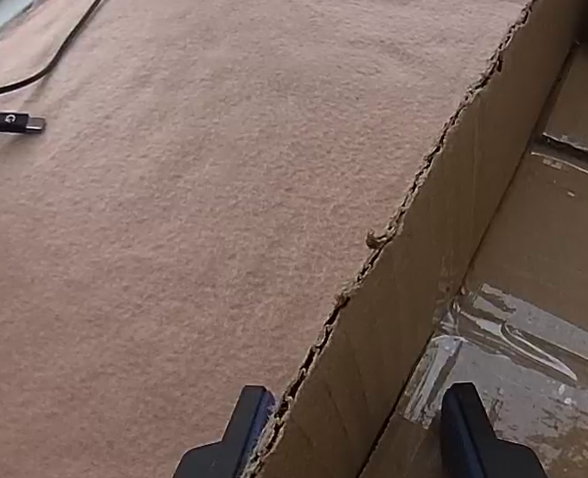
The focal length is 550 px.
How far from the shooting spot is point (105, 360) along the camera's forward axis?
0.152m

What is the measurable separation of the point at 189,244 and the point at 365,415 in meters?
0.090

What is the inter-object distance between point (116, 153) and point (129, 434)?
11.4 centimetres

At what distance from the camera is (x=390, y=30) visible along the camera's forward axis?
23.8 cm

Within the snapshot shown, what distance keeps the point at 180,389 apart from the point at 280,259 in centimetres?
4.9

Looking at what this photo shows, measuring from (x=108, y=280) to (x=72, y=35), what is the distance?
179 millimetres

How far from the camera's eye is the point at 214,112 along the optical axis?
0.215 m

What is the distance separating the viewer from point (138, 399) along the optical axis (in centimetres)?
14.3

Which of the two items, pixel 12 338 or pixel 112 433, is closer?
pixel 112 433

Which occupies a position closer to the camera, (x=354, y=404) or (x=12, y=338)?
(x=354, y=404)

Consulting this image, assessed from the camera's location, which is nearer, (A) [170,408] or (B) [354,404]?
(B) [354,404]

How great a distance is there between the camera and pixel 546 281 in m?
0.145

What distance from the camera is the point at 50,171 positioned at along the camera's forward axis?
0.680ft

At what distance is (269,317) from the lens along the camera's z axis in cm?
15.4

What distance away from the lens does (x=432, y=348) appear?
0.137 meters

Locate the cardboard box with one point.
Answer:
(413, 306)

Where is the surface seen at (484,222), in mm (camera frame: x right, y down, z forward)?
(55, -5, 151)

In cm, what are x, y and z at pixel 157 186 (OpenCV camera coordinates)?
(-4.9, -1.9, 19.3)
